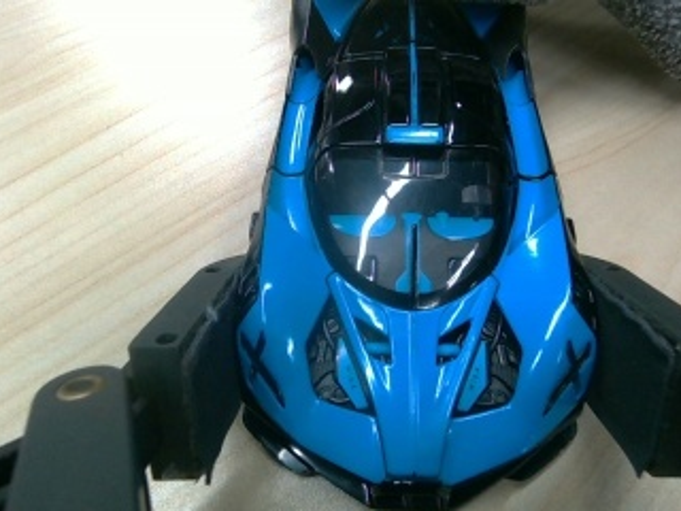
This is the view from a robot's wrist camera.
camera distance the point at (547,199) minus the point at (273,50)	-78 millimeters
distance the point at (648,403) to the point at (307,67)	91 millimeters
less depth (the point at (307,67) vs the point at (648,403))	the point at (648,403)
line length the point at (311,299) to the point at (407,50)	54 millimeters
